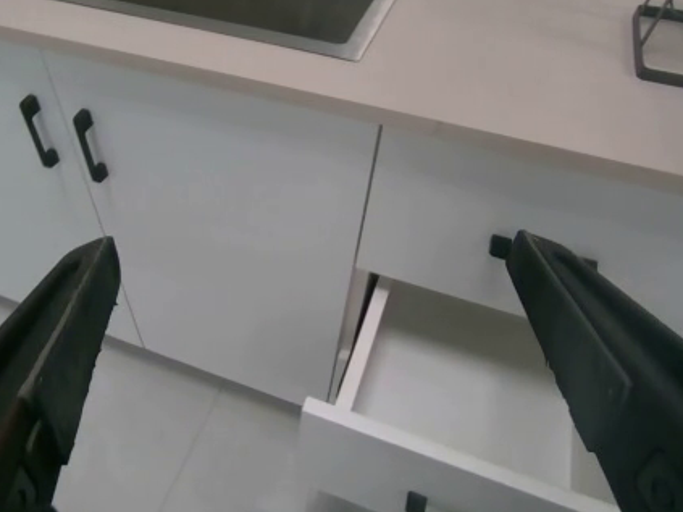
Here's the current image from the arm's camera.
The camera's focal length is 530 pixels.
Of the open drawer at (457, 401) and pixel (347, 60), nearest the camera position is pixel (347, 60).
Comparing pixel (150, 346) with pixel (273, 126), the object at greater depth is pixel (150, 346).
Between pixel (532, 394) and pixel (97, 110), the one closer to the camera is pixel (97, 110).
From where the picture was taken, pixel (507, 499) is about 21 inches away.
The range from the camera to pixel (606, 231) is 20 inches.
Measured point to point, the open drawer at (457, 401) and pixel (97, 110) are 23 inches apart.
